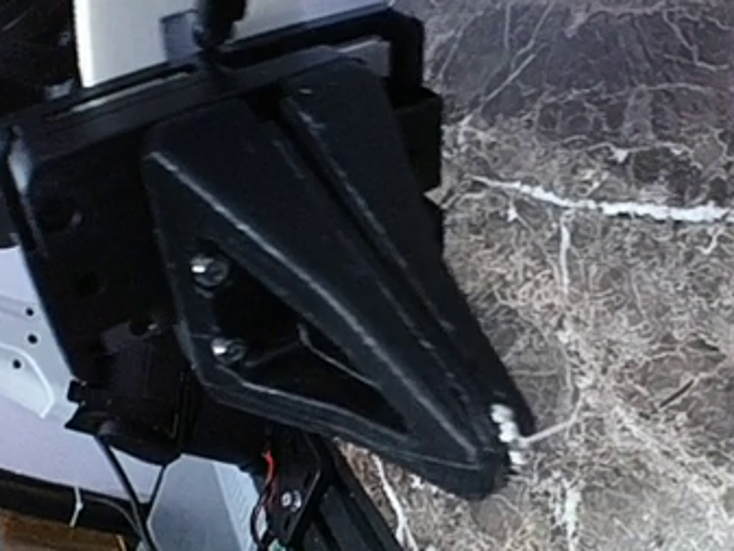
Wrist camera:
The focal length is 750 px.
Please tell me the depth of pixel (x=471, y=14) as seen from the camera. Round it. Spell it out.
forty-six centimetres

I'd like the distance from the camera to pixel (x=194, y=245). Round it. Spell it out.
fourteen centimetres

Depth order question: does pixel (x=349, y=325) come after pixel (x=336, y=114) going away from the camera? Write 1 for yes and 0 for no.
0

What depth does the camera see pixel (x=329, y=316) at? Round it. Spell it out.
twelve centimetres

